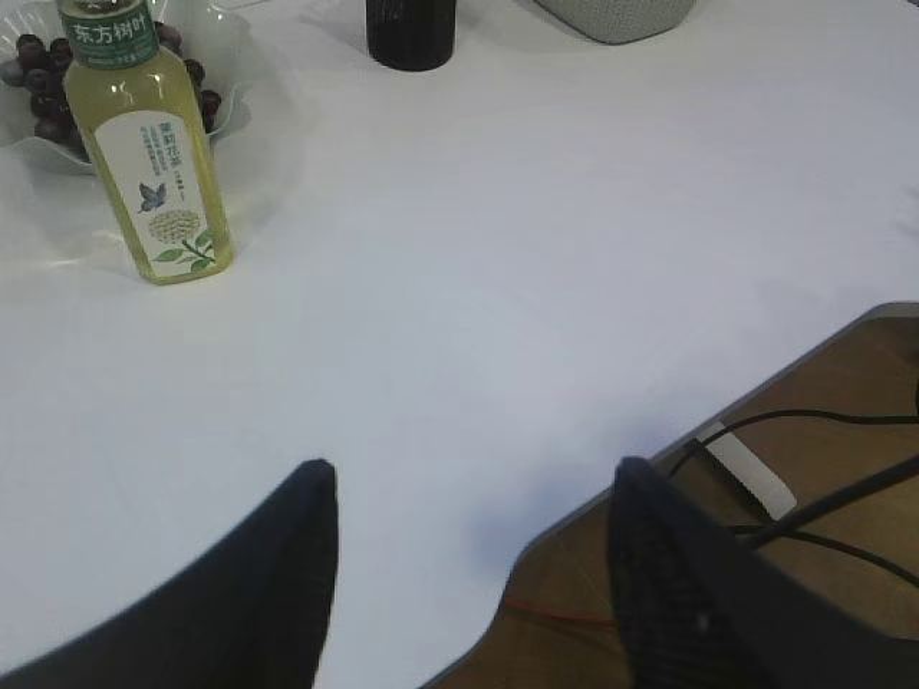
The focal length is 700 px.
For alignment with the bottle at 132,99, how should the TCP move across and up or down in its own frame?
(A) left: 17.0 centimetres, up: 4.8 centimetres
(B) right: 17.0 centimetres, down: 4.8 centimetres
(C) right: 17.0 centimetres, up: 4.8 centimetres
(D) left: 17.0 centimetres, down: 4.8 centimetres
A
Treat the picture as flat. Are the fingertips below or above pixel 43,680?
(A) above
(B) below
A
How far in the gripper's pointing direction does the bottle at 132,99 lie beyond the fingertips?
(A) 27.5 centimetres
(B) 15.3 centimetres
A
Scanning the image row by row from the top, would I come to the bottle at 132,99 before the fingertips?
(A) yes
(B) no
A
